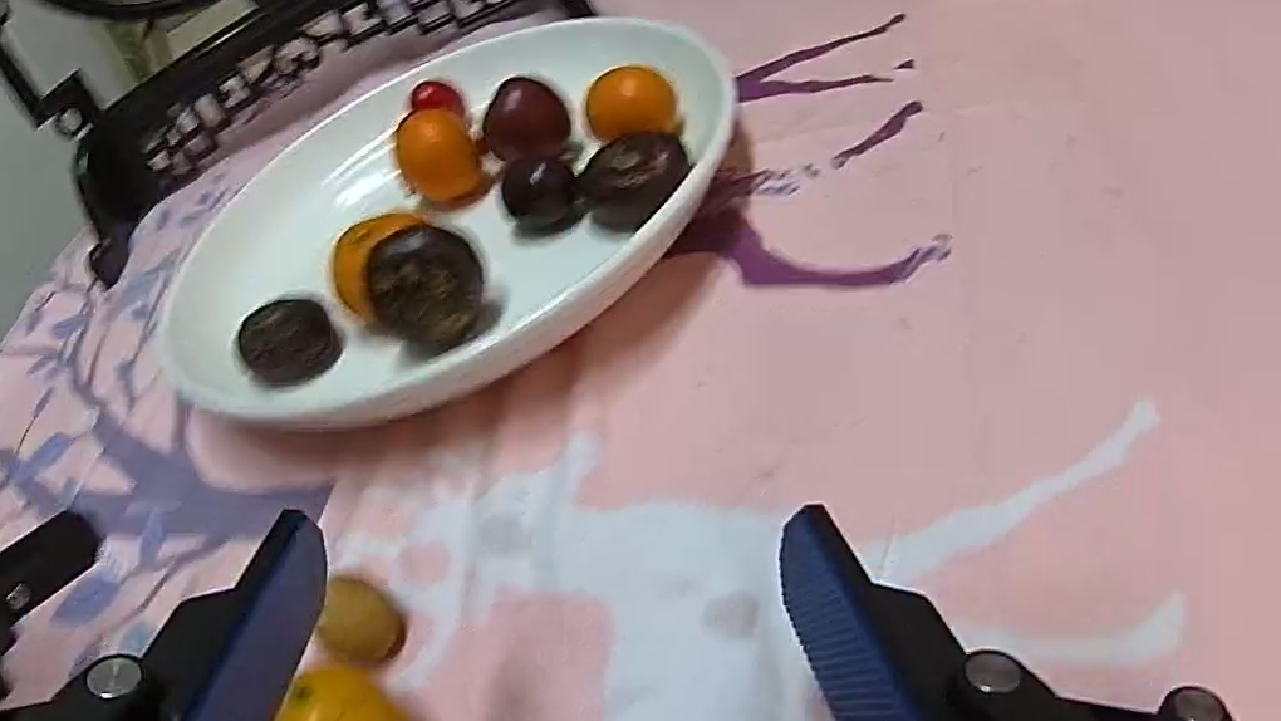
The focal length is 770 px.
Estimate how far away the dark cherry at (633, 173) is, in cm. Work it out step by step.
True size ≈ 3.8 cm
Opposite edges: (593, 214), (671, 136)
Size in pixels = √((671 − 593)² + (214 − 136)²) = 110 px
Depth = focal length × true size ÷ size in pixels = 770 × 3.8 ÷ 110 = 26.6 cm
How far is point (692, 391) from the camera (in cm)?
21.4
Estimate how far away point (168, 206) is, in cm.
52.1
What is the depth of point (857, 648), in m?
0.09
